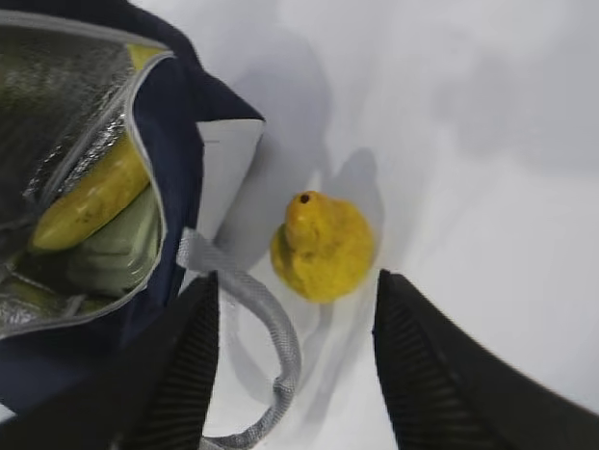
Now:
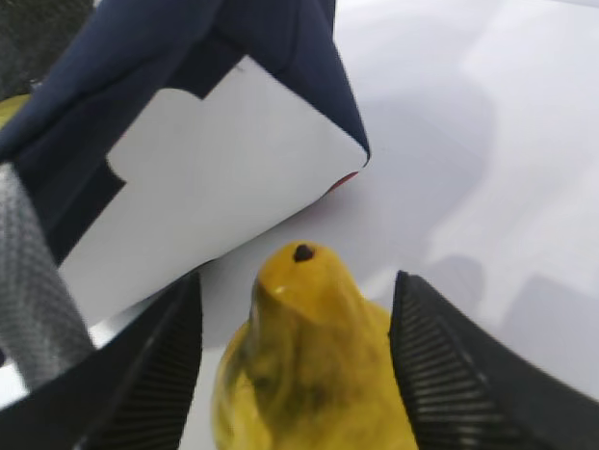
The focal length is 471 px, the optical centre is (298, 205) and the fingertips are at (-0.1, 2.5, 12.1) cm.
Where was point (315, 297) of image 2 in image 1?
[318, 213]
